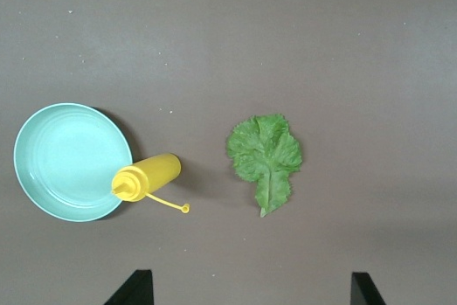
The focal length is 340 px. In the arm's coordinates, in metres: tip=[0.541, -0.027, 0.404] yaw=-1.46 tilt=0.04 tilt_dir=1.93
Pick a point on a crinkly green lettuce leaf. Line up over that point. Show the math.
Crinkly green lettuce leaf: at (265, 156)
Going straight down, the gripper lands at: (277, 163)
Offset right in the picture ≈ -0.020 m
Offset up in the picture ≈ 0.011 m
Picture right, in the arm's axes = (cos(yaw), sin(yaw)) = (cos(-1.46), sin(-1.46)) = (0.111, -0.994)
Picture up, in the arm's axes = (-sin(yaw), cos(yaw)) = (0.994, 0.111)
Move = offset right * picture right + offset up * picture up = -0.020 * (0.111, -0.994) + 0.011 * (0.994, 0.111) = (0.009, 0.021) m
New position = tip + move = (0.541, -0.027) + (0.009, 0.021) = (0.550, -0.006) m
Length of the move = sqrt(0.009^2 + 0.021^2) = 0.023 m
Lined up to begin with (within 0.02 m)? 0.023 >= 0.02, so no
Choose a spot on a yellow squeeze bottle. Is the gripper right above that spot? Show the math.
Yellow squeeze bottle: at (148, 176)
Going straight down, the gripper lands at: (277, 163)
Offset right in the picture ≈ -0.169 m
Offset up in the picture ≈ -0.001 m
Picture right, in the arm's axes = (cos(yaw), sin(yaw)) = (cos(-1.46), sin(-1.46)) = (0.111, -0.994)
Picture up, in the arm's axes = (-sin(yaw), cos(yaw)) = (0.994, 0.111)
Move = offset right * picture right + offset up * picture up = -0.169 * (0.111, -0.994) + (-0.001) * (0.994, 0.111) = (-0.020, 0.168) m
New position = tip + move = (0.541, -0.027) + (-0.020, 0.168) = (0.521, 0.141) m
Length of the move = sqrt((-0.020)^2 + 0.168^2) = 0.169 m
Lined up (within 0.02 m)? 0.169 >= 0.02, so no
